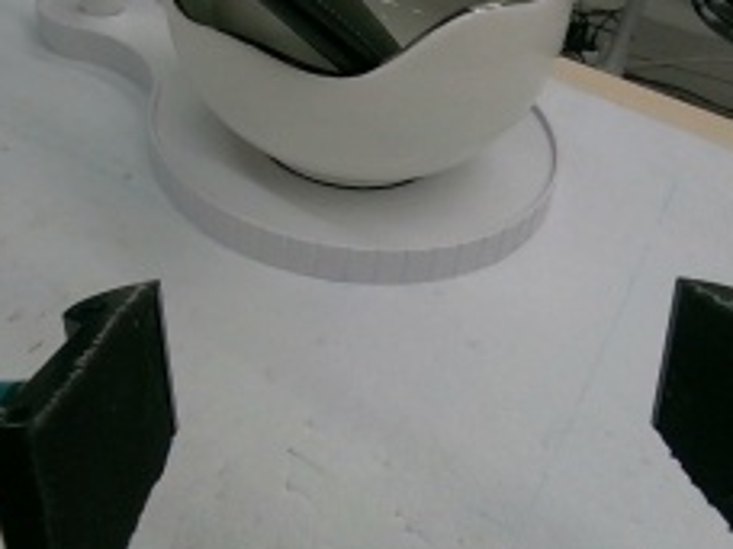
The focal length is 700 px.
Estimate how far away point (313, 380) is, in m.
0.212
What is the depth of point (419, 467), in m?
0.196
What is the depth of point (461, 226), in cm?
24.9
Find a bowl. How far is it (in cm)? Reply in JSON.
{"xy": [377, 123], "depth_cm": 20.6}
